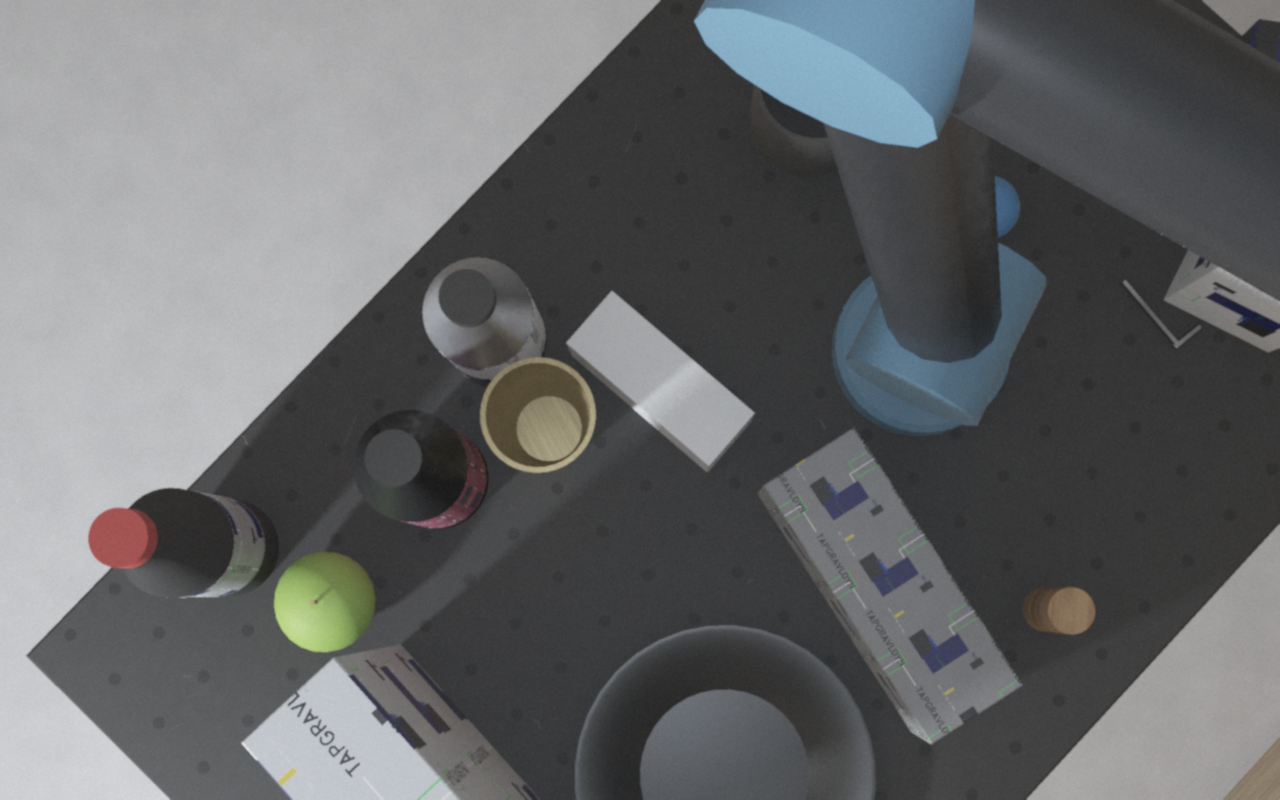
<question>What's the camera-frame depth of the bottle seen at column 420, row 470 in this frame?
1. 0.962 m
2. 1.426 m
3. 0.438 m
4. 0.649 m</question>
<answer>1.</answer>
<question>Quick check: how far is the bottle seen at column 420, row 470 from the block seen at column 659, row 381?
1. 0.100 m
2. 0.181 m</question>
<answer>2.</answer>
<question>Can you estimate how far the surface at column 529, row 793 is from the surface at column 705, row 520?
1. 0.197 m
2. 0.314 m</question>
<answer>1.</answer>
